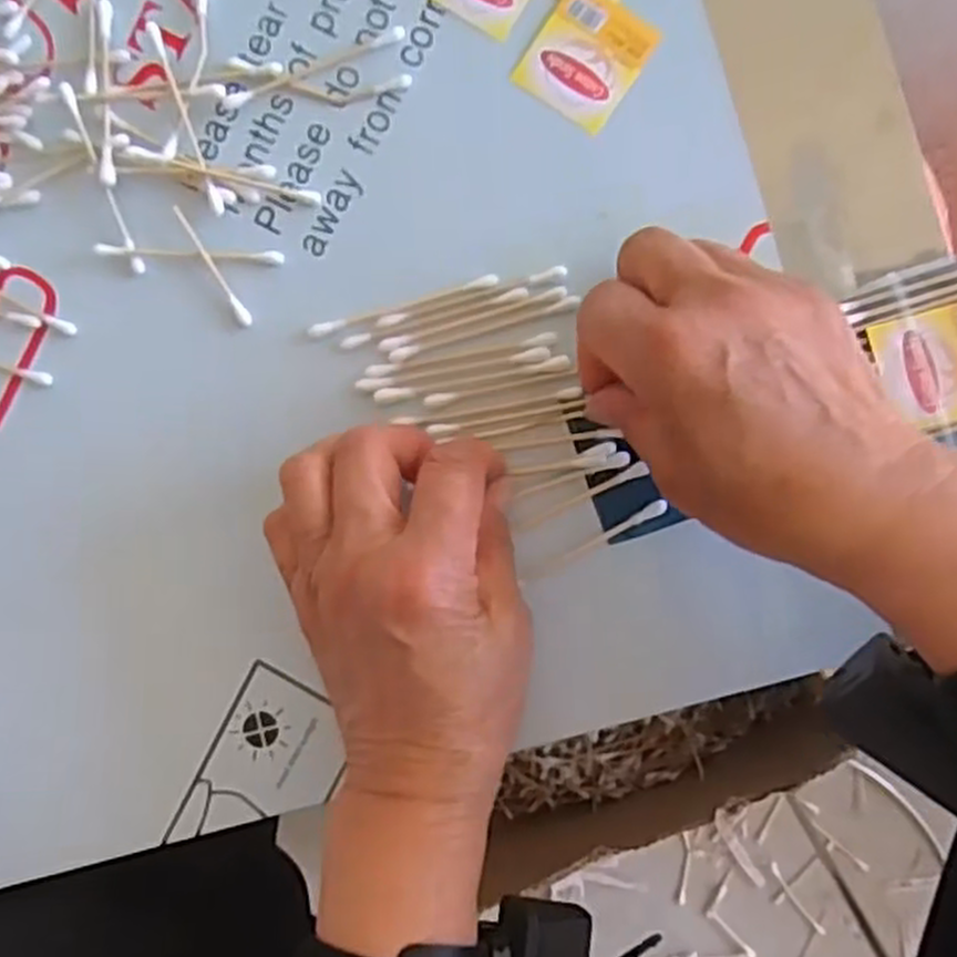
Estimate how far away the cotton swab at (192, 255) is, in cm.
34.1
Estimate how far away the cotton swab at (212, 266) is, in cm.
33.9
